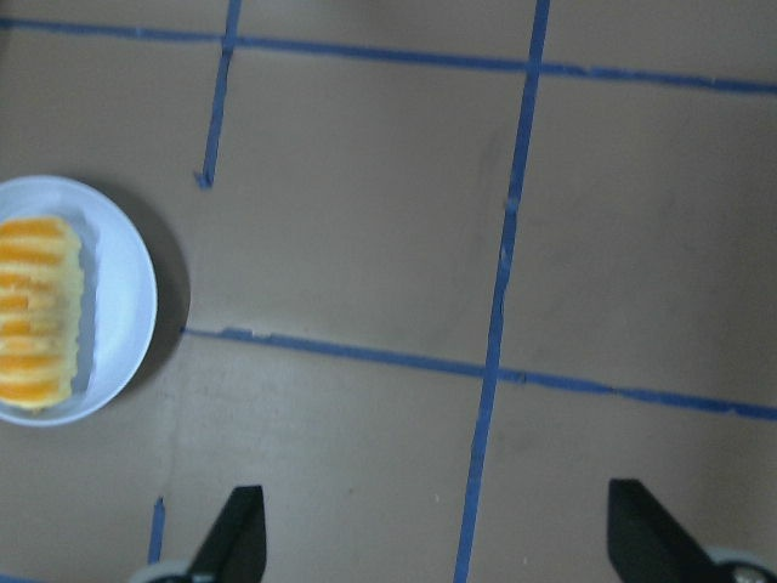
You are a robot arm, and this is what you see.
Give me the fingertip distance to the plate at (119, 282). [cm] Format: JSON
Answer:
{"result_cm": 38.5}
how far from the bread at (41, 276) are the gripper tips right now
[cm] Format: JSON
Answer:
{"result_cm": 38.9}
